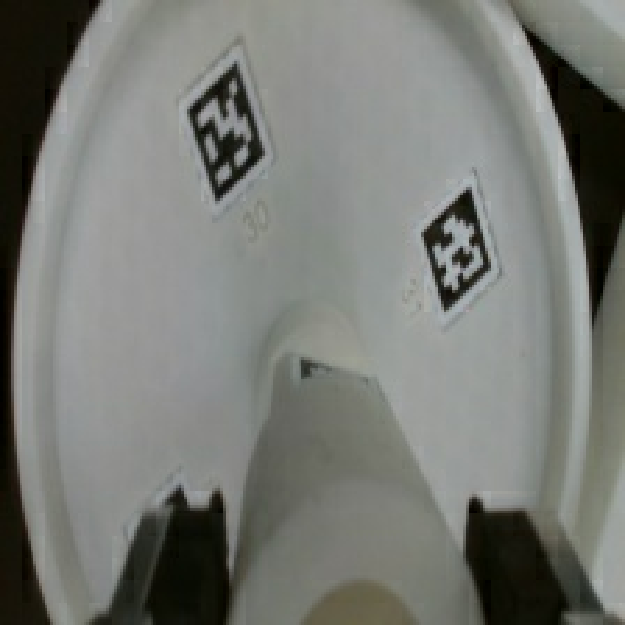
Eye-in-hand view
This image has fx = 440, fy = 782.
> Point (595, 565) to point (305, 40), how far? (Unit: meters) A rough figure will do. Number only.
0.15
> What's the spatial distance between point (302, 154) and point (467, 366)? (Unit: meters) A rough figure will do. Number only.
0.08
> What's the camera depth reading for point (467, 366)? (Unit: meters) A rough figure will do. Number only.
0.17
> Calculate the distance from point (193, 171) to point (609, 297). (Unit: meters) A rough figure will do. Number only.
0.16
